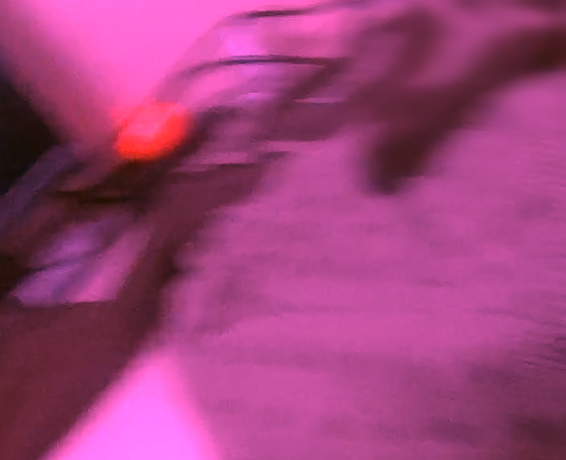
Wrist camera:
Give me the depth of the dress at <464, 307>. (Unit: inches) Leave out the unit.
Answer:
7.8
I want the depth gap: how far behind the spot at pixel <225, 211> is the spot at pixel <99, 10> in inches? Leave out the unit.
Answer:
6.4
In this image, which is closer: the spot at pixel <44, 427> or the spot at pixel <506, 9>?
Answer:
spot at pixel <44, 427>
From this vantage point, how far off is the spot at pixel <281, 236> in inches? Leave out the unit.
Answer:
11.7
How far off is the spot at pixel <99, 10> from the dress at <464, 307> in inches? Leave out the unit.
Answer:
17.8
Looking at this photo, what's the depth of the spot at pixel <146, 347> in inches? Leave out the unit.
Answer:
12.6
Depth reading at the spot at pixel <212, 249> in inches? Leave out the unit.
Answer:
12.4
